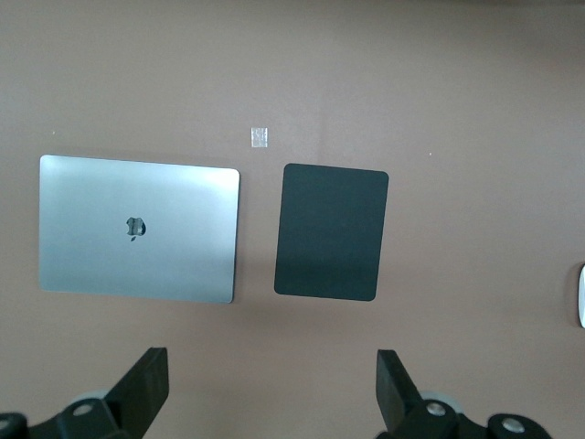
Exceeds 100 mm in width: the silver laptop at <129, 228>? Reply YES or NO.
YES
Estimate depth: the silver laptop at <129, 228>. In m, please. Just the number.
0.544
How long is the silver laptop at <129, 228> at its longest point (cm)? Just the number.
30.4
